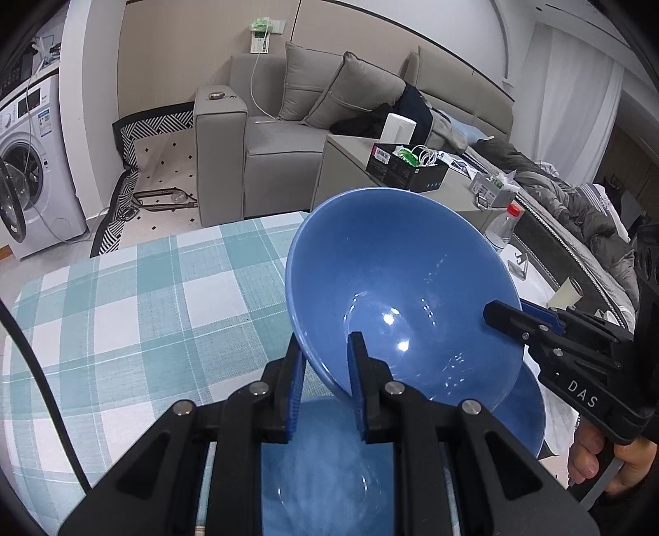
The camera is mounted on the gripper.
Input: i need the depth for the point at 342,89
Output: 93.3 cm
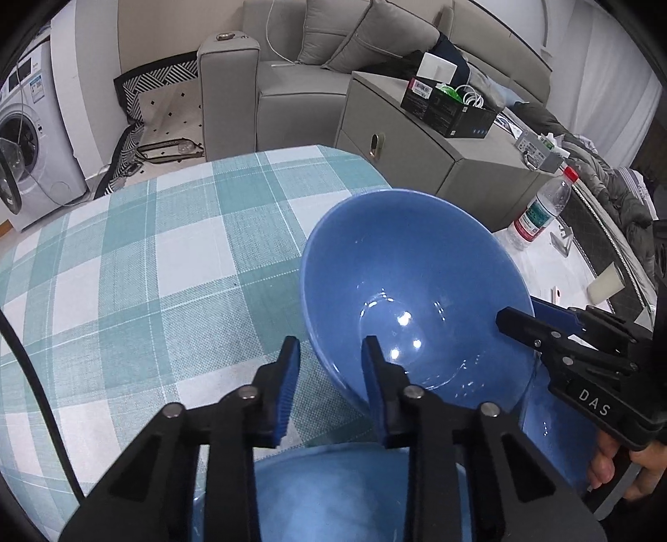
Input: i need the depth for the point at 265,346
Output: 18.9 cm
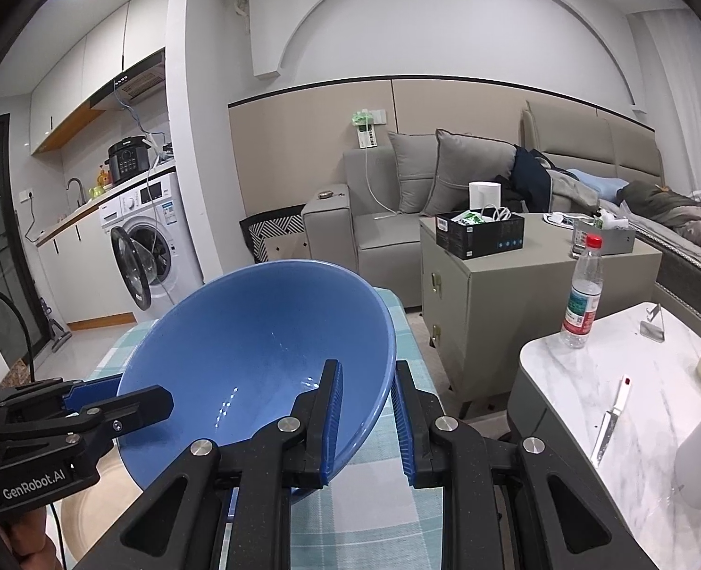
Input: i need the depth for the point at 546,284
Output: 51.7 cm
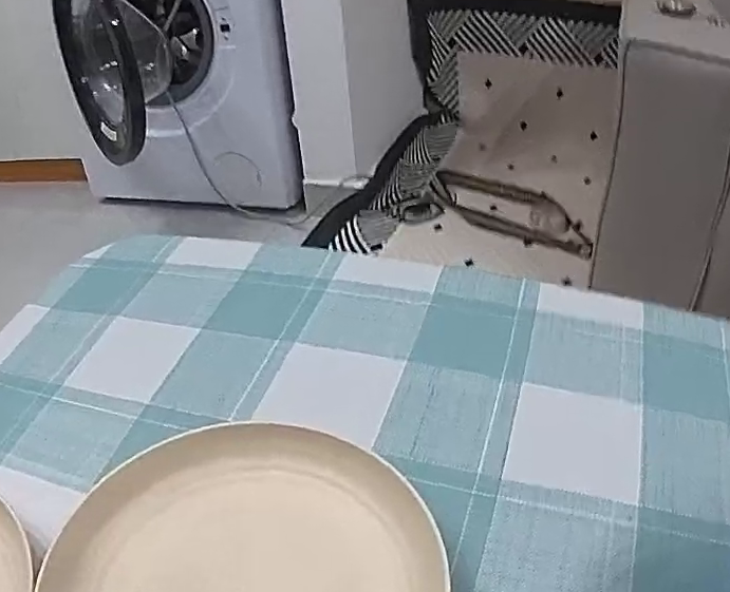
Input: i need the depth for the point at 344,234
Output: 137.7 cm
